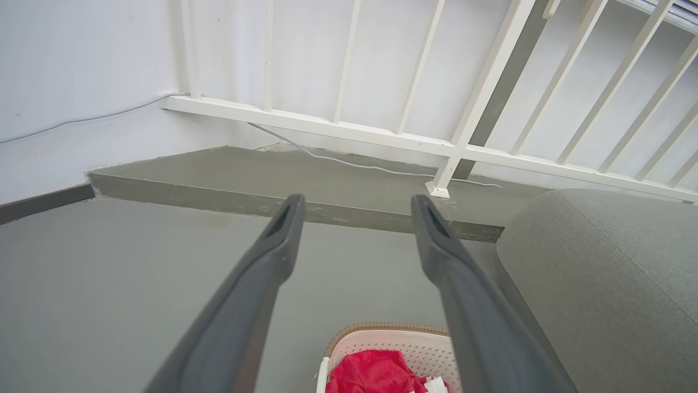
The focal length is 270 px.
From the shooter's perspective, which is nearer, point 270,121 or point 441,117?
point 270,121

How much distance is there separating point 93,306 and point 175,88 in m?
0.53

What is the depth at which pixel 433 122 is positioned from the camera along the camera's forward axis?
1.02 m

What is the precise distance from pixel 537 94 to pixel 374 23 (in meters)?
0.62

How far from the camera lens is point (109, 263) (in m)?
0.54

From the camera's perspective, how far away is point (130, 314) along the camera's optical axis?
0.47 meters

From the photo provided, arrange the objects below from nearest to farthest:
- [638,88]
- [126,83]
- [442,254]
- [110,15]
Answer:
[442,254] < [110,15] < [126,83] < [638,88]

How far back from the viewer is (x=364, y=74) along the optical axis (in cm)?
90.6

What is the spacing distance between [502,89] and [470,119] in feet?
0.85

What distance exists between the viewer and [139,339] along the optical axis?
446 mm

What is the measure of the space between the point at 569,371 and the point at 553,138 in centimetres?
82.7

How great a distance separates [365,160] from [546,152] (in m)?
0.70

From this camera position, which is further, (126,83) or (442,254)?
(126,83)

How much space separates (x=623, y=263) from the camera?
1.336 feet

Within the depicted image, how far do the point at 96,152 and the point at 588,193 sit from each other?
1.13m

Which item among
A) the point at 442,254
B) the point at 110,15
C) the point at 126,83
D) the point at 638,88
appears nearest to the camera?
the point at 442,254

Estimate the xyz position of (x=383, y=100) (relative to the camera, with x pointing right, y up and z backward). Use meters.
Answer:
(0.127, 0.316, -0.961)

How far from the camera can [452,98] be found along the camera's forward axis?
3.185 ft

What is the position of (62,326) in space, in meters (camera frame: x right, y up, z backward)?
(-0.500, -0.242, -0.429)

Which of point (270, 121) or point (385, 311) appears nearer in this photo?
point (385, 311)

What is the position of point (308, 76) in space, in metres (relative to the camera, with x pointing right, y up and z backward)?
(-0.136, 0.375, -0.897)

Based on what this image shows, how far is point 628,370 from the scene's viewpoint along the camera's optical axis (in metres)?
0.35

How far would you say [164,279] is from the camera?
0.54m
